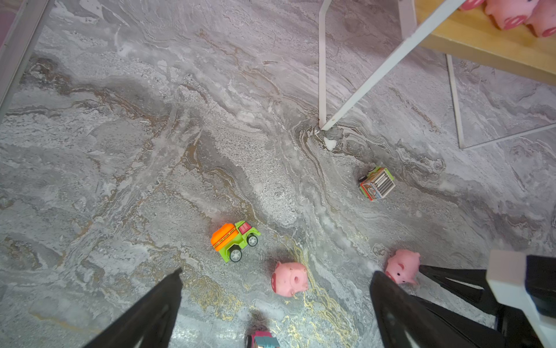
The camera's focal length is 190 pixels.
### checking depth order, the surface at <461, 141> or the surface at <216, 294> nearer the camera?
The surface at <216, 294>, by the look of it.

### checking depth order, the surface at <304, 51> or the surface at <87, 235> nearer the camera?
The surface at <87, 235>, by the look of it.

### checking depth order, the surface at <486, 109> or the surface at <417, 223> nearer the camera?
The surface at <417, 223>, by the look of it.

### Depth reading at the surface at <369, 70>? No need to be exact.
Close to 344 mm.

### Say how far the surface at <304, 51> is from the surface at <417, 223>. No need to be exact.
My estimate is 313 mm.

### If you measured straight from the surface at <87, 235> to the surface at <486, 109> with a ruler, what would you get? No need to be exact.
Close to 685 mm.

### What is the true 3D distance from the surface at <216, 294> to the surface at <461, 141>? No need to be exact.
474 mm or so.

